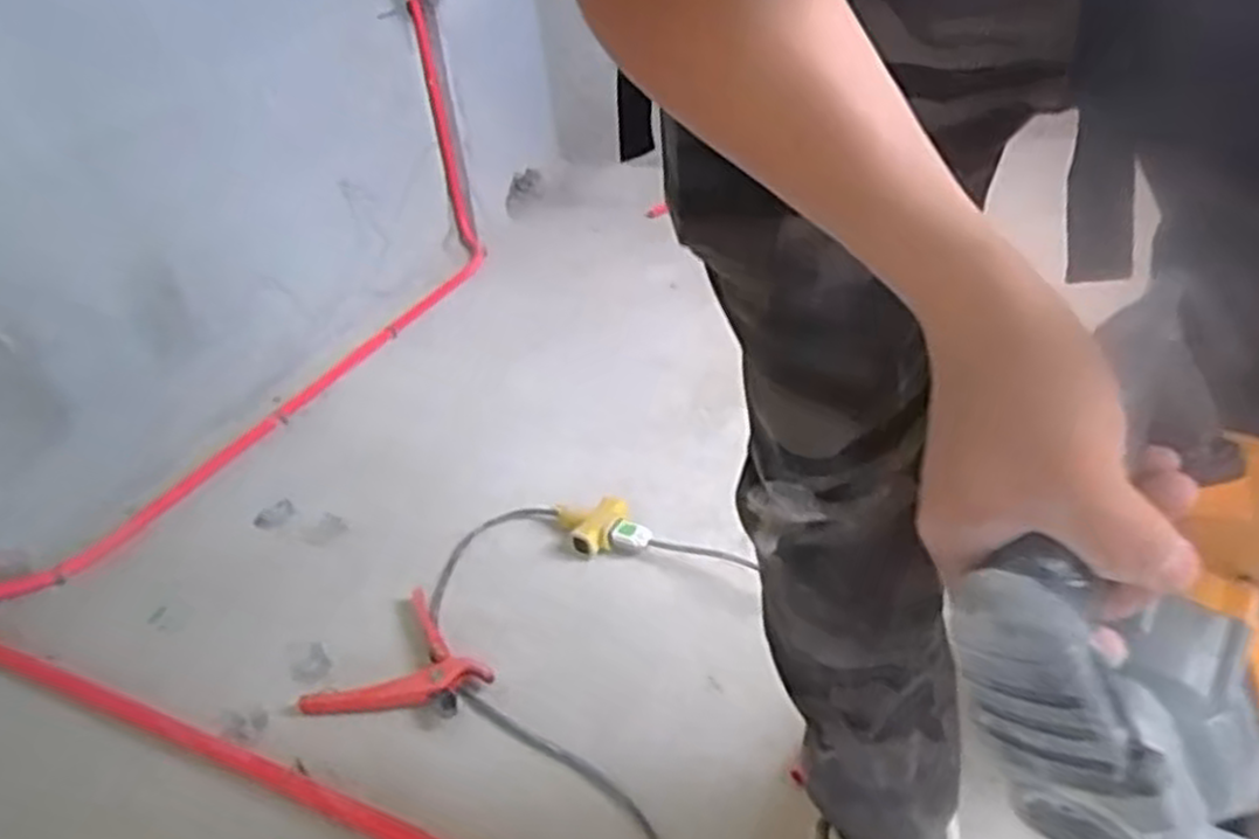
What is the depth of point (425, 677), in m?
0.989
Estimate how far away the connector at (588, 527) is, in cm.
116.4
